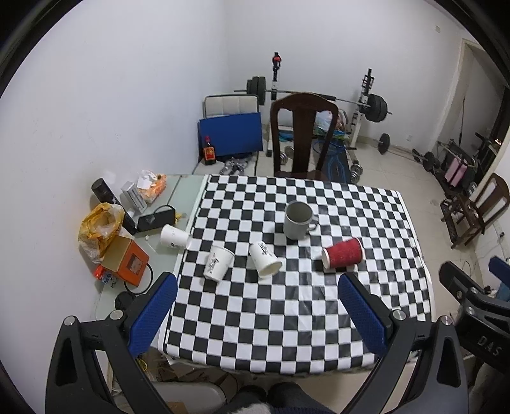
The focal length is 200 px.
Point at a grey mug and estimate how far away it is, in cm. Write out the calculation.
Location: (302, 213)
Opposite edges: (283, 230), (311, 208)
Apparent span = √((311 - 283)² + (230 - 208)²) = 36 px
Physical span ≈ 10.8 cm
Depth = focal length × physical span / apparent span = 200 × 10.8 / 36 = 60.0 cm
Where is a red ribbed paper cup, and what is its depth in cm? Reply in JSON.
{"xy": [346, 253], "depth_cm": 50.7}
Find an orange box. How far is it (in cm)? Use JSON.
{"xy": [126, 259], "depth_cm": 46.5}
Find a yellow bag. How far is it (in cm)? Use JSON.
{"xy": [101, 224], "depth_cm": 44.7}
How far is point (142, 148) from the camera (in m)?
0.684
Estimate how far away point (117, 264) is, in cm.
43.5
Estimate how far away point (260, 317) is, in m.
0.475
